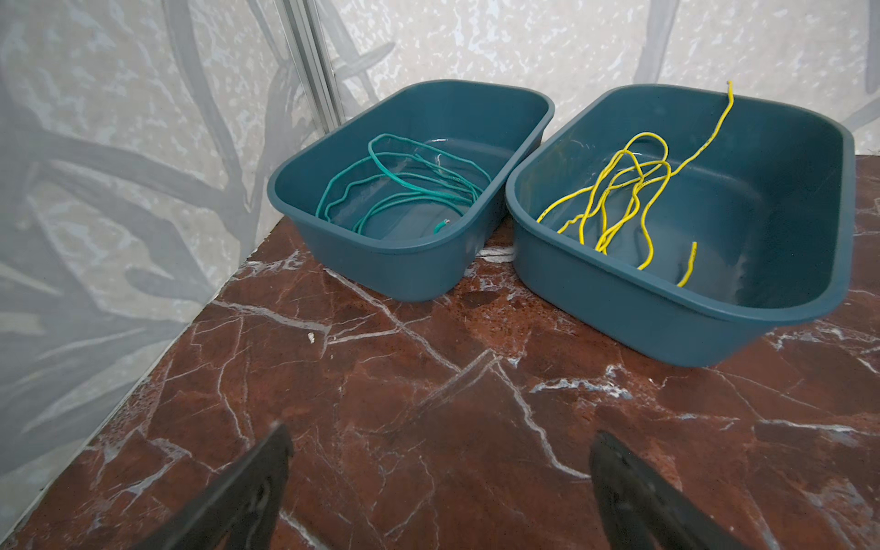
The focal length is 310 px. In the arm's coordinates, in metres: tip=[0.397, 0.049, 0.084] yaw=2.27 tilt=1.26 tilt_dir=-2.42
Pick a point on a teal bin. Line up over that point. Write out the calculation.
Teal bin: pixel (762, 199)
Spot straight below the gripper: (446, 509)
Offset right in the image ≈ 0.274 m
Offset up in the image ≈ 0.194 m
Image right, in the arm's axes = (cos(yaw), sin(yaw)) = (cos(2.27), sin(2.27)) = (-0.644, 0.765)
Image up, in the arm's axes = (-sin(yaw), cos(yaw)) = (-0.765, -0.644)
Move = offset right × image right + offset up × image up = 0.274 × (-0.644, 0.765) + 0.194 × (-0.765, -0.644) = (-0.325, 0.085) m
Goal = tip + move = (0.397, 0.049) + (-0.325, 0.085) = (0.072, 0.134) m
Length of the move = √((-0.325)² + 0.085²) = 0.336 m
Lined up before the move (within 0.02 m)? 0.336 ≥ 0.02, so no
